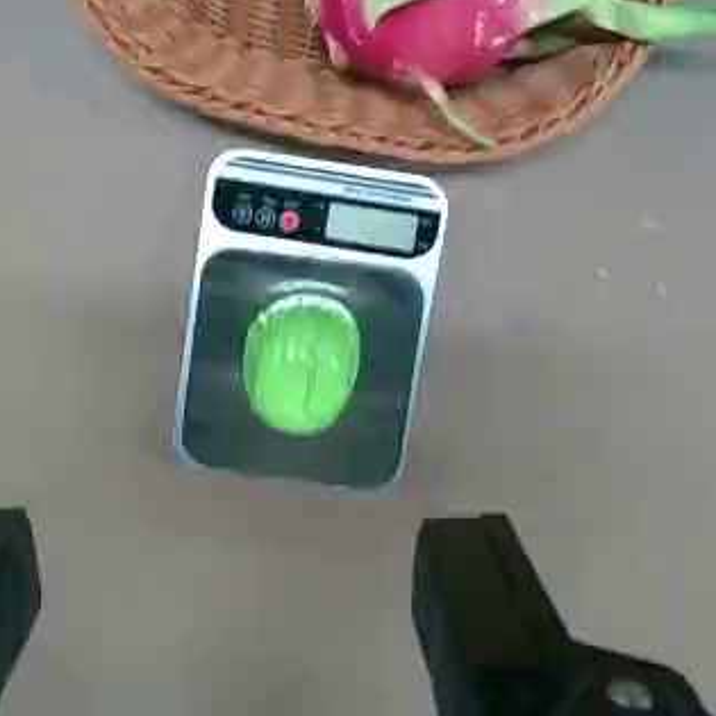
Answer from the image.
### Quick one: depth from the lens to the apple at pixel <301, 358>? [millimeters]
468

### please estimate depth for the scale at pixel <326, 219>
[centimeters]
53.9

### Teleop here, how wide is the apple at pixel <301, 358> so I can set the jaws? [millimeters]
64

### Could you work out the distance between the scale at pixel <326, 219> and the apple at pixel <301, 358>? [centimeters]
10.5

